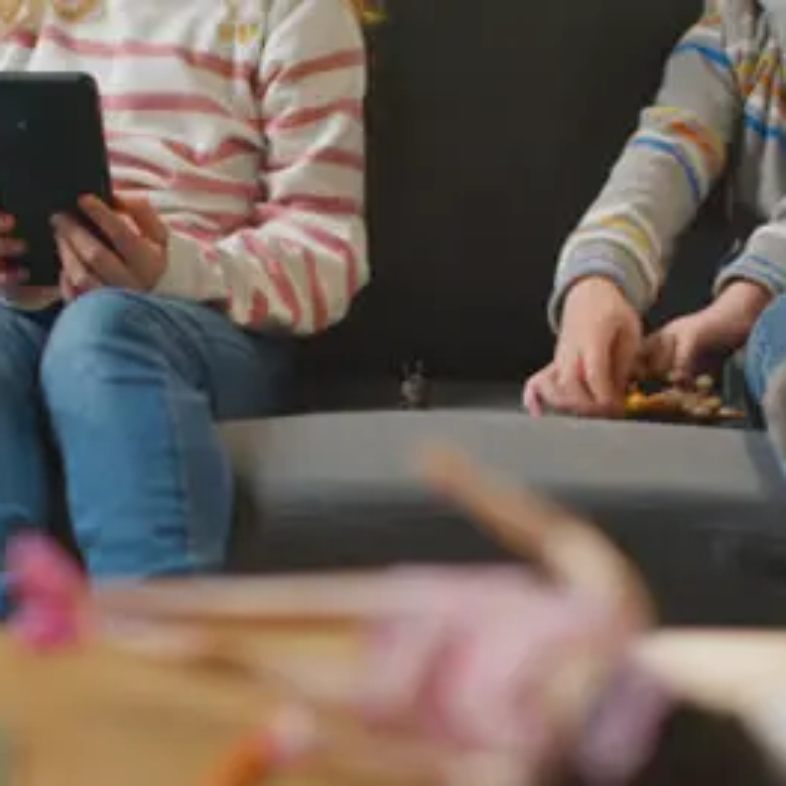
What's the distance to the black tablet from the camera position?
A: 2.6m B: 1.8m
A
